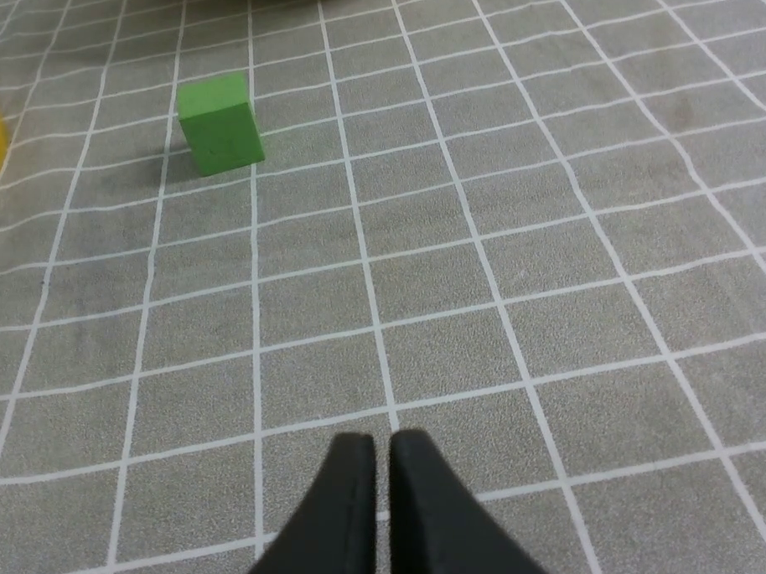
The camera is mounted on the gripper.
Prompt: Could you tell me the width of the green cube?
Options: 0.138 m | 0.068 m | 0.033 m
Response: 0.033 m

Prompt: How much distance separates the camera from the green cube?
Options: 1.599 m | 0.172 m | 0.362 m | 0.760 m
Response: 0.362 m

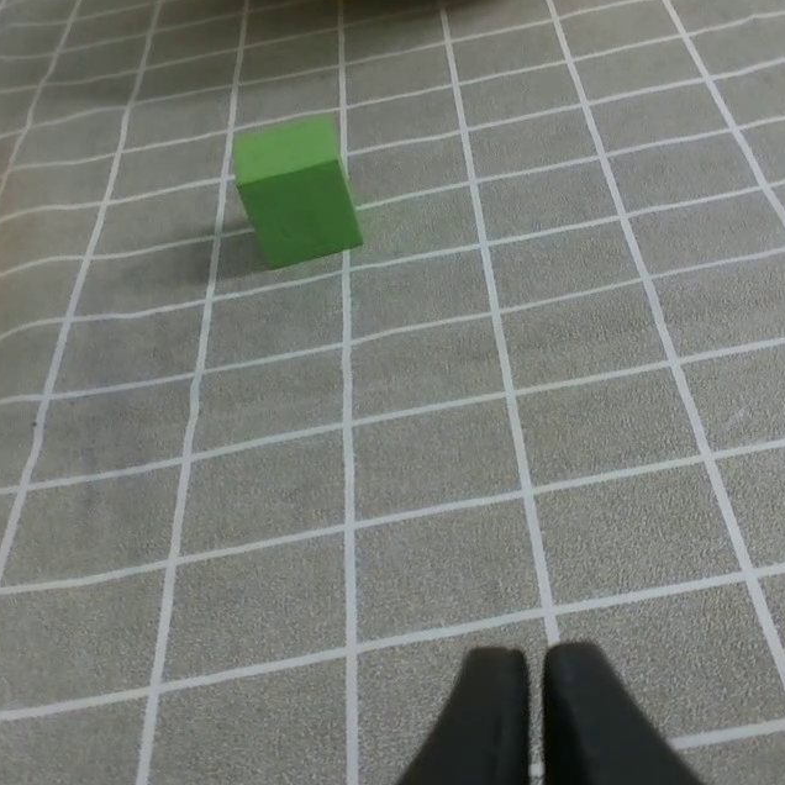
Prompt: How much distance separates the camera from the green cube?
Options: 1.628 m | 0.767 m | 0.362 m
Response: 0.362 m

